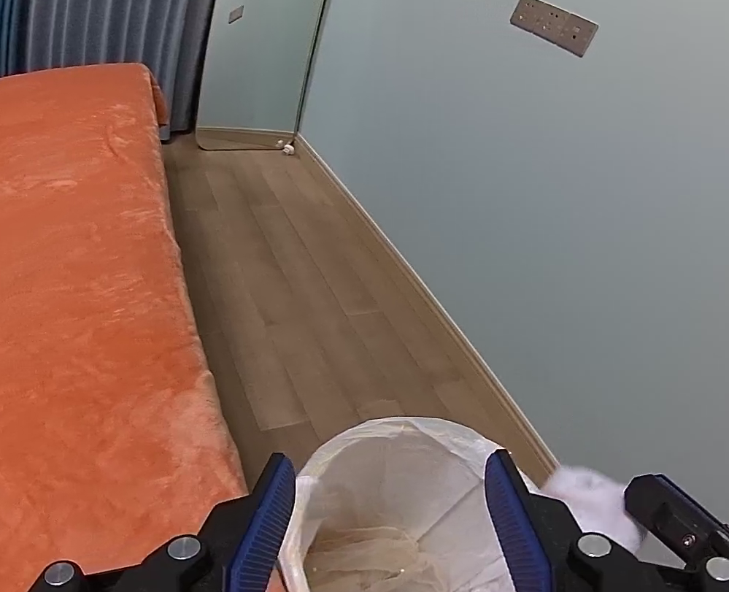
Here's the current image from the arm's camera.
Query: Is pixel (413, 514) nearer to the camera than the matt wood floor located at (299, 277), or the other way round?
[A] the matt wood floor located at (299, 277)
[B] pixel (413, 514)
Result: B
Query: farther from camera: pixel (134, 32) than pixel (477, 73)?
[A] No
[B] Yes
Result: B
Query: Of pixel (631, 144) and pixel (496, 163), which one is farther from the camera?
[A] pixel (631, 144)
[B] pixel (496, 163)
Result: B
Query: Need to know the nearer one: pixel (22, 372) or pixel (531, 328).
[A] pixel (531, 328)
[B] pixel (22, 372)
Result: B
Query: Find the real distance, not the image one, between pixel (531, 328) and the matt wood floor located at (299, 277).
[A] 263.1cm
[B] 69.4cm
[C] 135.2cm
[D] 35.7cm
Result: B
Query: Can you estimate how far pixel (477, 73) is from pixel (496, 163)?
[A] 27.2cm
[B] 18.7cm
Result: A
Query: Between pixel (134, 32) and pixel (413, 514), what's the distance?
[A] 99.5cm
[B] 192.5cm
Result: B
